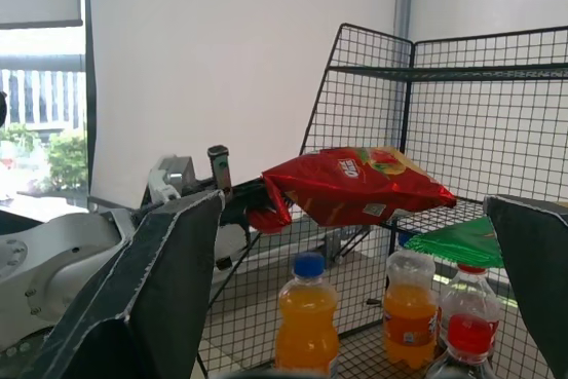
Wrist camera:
Operator: Estimate the red bag at column 345, row 185's real width, not how big it looks in the image. Tell me briefly.
Robot: About 6.6 cm.
Operator: Please, the length of the red bag at column 345, row 185? Tell me briefly.
Robot: About 13.2 cm, I think.
Operator: Could you estimate how far the red bag at column 345, row 185 is from the camera? Tell me briefly.
Robot: 31.1 cm from the camera.
